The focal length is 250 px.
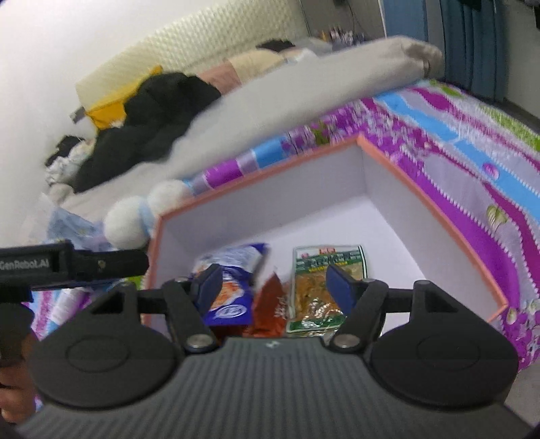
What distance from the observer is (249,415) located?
0.03 metres

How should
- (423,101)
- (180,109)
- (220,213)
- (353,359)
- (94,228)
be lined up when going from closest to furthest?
(353,359) < (220,213) < (94,228) < (423,101) < (180,109)

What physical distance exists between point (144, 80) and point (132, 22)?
1091 millimetres

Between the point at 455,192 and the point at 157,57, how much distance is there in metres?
1.87

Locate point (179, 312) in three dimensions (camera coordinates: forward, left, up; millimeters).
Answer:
(69, 29, -32)

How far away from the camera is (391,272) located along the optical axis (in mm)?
301

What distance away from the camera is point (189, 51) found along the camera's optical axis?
4.713 ft

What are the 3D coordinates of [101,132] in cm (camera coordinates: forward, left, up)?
(81.0, 70.7, 31.4)

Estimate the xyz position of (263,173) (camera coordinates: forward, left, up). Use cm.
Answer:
(35.8, 1.5, 5.2)

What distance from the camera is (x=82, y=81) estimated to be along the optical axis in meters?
1.30

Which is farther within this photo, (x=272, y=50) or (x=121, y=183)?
(x=272, y=50)

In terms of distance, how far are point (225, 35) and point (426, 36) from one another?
1.34 m

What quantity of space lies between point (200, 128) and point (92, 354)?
77.2 cm

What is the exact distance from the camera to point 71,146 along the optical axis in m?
1.47

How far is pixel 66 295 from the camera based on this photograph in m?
0.40

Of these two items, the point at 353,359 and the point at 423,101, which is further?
the point at 423,101

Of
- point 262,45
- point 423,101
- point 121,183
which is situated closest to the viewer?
point 423,101

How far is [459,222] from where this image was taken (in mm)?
292

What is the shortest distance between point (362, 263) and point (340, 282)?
210 mm

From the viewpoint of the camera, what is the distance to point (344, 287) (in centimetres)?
10.2

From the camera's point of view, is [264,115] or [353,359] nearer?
[353,359]

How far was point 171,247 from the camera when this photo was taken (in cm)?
36.1

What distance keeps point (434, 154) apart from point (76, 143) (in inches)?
88.98
